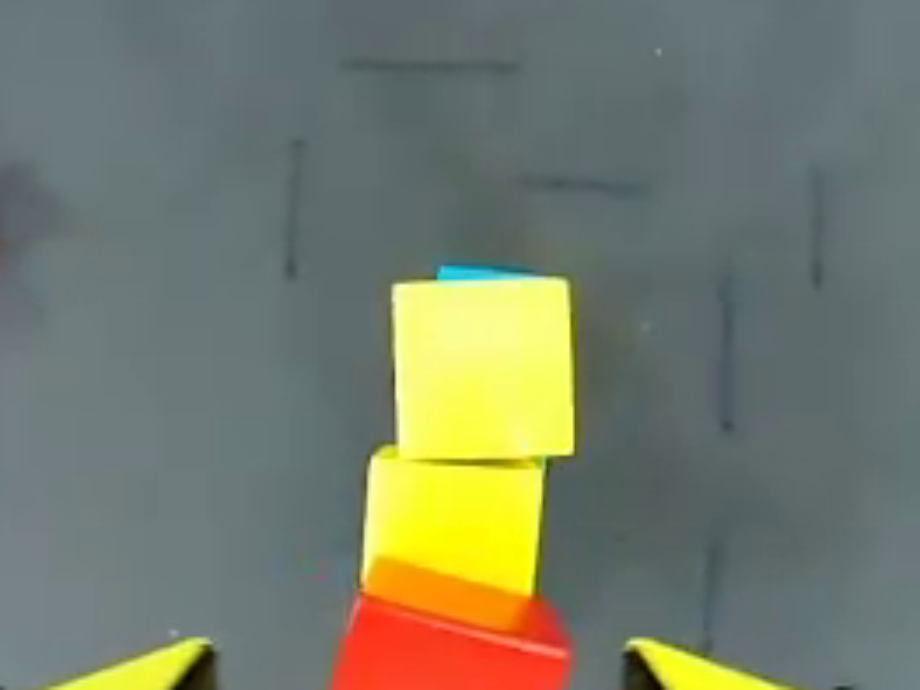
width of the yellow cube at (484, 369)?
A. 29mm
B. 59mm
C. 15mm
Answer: A
